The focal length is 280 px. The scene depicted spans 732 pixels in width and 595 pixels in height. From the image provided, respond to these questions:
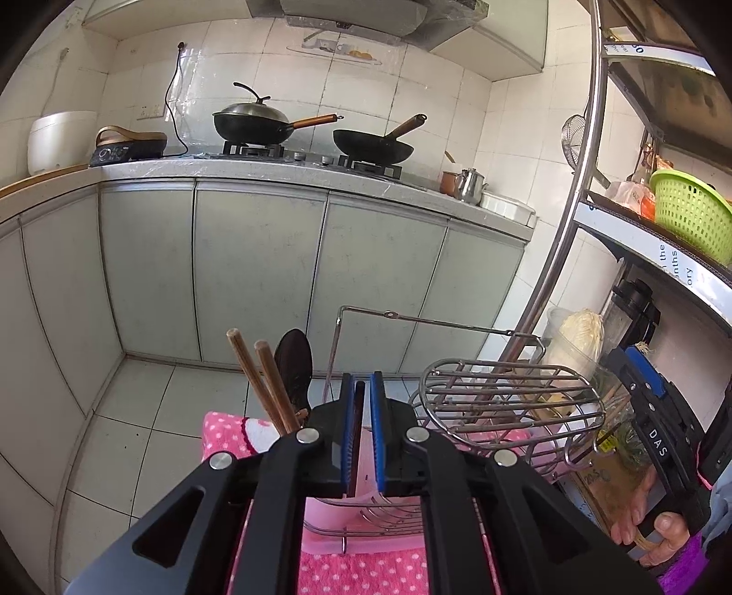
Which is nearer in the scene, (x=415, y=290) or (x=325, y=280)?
(x=325, y=280)

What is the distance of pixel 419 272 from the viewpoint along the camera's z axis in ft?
3.074

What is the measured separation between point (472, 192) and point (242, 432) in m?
1.176

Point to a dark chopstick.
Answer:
(359,412)

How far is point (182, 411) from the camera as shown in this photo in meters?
0.789

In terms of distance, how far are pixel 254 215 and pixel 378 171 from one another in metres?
0.523

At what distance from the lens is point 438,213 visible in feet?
2.756

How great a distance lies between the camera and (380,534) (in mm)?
219

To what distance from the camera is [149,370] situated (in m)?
0.874

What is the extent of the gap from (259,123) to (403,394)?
1.181 meters

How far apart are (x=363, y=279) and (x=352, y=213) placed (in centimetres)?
22.0

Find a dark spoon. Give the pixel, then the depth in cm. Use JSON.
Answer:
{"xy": [295, 366], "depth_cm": 14.8}

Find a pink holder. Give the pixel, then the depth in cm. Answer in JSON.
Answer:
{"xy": [330, 517], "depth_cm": 18.1}

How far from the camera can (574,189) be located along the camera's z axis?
15.00 inches

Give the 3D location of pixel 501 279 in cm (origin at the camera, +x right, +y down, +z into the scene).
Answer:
(54.6, -12.2, 102.1)

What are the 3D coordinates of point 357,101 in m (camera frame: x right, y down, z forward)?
(-0.029, -0.973, 1.053)

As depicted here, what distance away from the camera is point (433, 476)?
61 millimetres

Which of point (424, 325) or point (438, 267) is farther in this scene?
point (424, 325)

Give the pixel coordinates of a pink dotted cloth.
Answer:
[366, 572]

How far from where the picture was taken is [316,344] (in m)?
1.006

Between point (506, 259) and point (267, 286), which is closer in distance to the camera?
point (267, 286)
